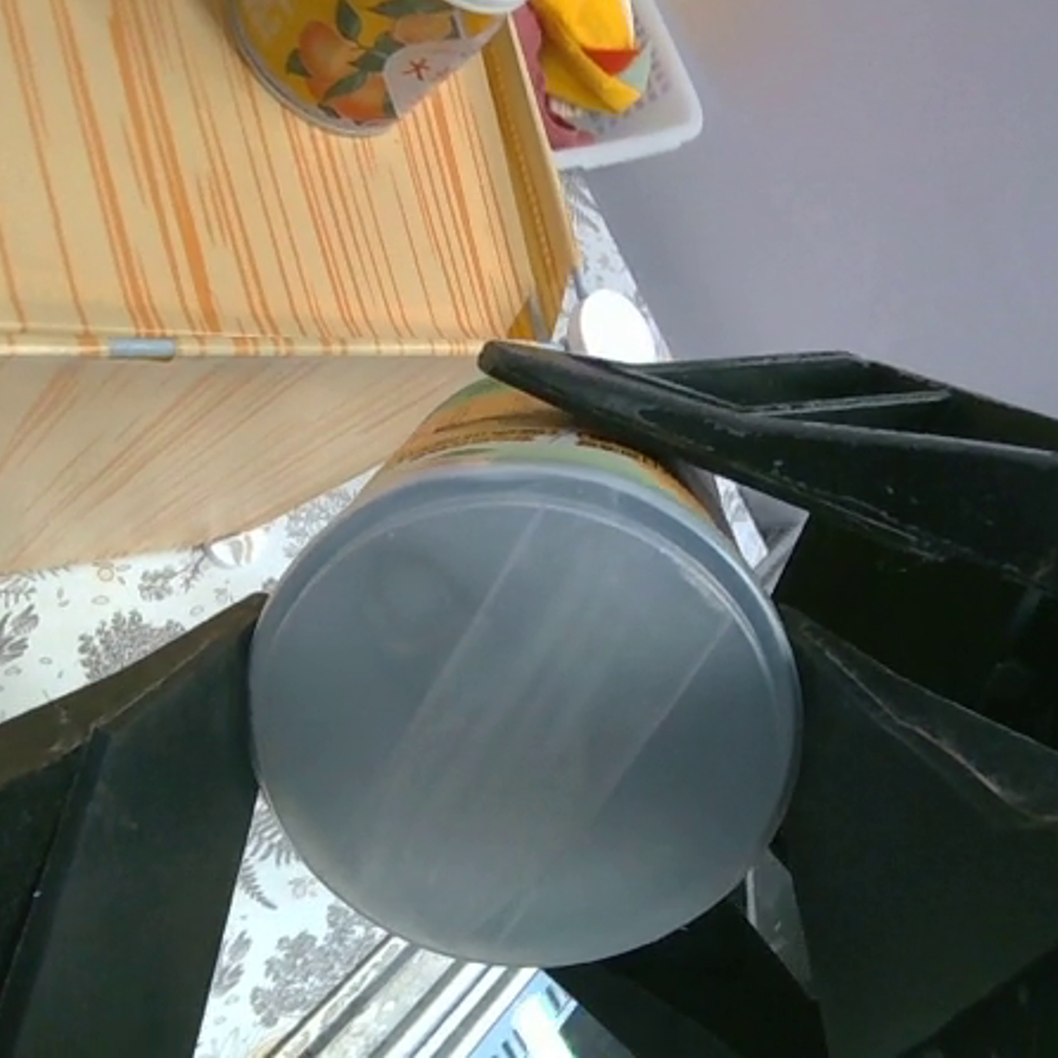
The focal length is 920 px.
Before I do anything, I need to know how wide the short yellow-labelled can is.
(1) 7.1 cm
(2) 13.1 cm
1
If you measured from the camera, would the counter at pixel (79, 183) or the short yellow-labelled can be closer?
(1) the short yellow-labelled can
(2) the counter
1
